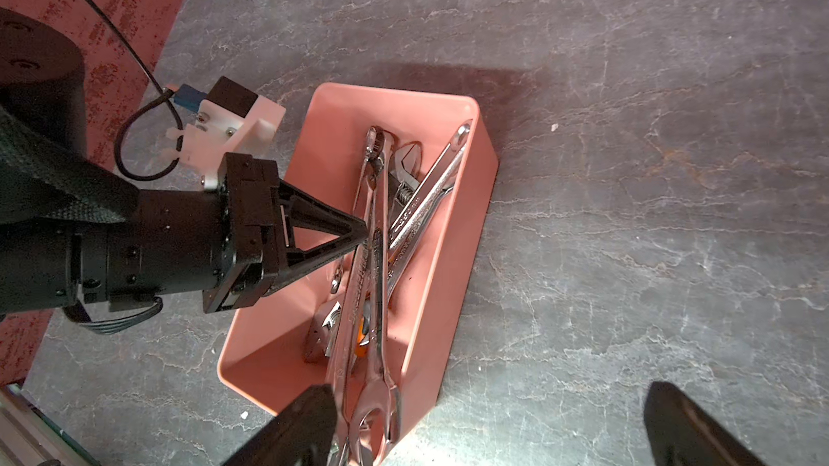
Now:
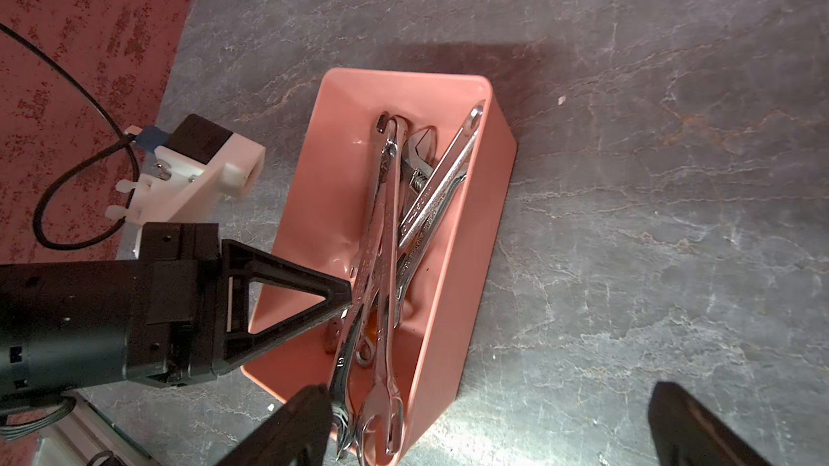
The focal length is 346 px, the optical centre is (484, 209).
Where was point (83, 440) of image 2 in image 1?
[24, 449]
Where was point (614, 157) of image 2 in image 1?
[601, 183]
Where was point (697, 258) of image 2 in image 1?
[673, 282]
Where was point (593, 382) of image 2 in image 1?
[574, 395]
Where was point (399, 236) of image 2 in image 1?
[387, 242]
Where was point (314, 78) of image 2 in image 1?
[311, 85]
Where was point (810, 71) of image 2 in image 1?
[774, 120]
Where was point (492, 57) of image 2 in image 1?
[490, 81]
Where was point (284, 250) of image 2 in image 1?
moved
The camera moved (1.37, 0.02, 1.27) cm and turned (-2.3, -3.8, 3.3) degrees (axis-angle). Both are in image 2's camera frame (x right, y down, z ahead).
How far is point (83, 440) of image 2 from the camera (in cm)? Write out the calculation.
In image 1: (24, 449)
Lens distortion: small, but non-square pixels can throw off triangulation
Depth ≈ 47.1 cm
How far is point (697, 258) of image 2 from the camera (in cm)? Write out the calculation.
In image 1: (673, 282)
Lens distortion: small
With the camera's turn undone = (673, 282) rotated by (2.3, 3.8, -3.3) degrees = (706, 258)
Parallax in x = 706 - 697 = 9 px, too small to triangulate
Depth ≈ 23.1 cm
